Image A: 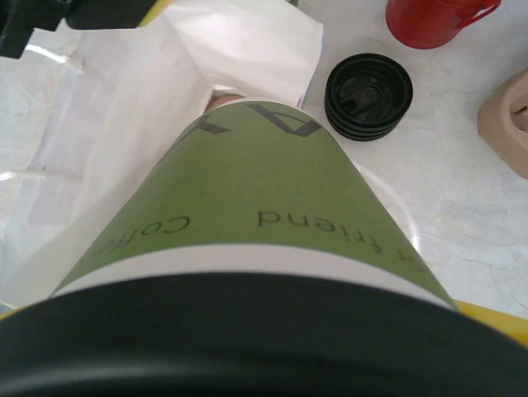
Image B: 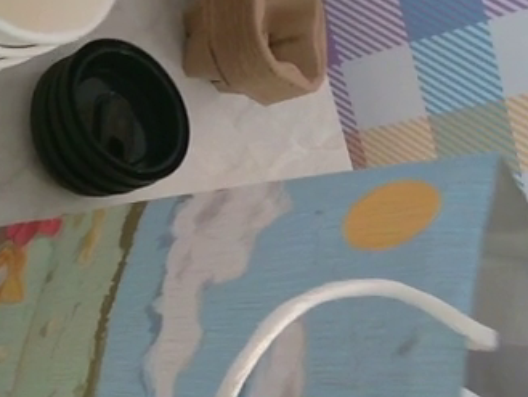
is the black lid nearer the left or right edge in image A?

right

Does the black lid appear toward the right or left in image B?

left

